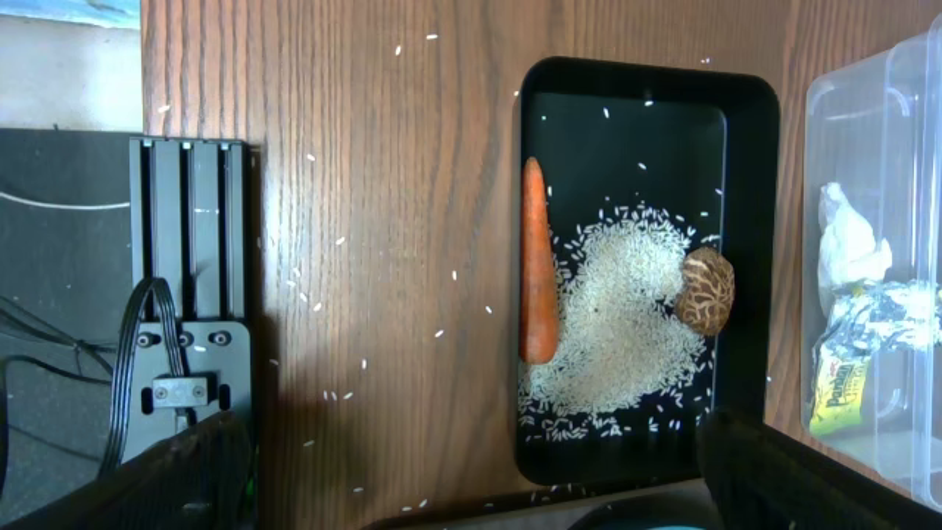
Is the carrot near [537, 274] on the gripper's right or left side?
right
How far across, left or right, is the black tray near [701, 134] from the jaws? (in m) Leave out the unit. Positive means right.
+0.168
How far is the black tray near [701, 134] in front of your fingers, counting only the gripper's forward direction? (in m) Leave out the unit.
0.290
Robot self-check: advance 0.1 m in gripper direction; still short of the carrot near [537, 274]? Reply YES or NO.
YES
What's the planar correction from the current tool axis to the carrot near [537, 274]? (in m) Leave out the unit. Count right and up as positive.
(+0.041, -0.069)
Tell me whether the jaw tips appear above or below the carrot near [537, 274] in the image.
below
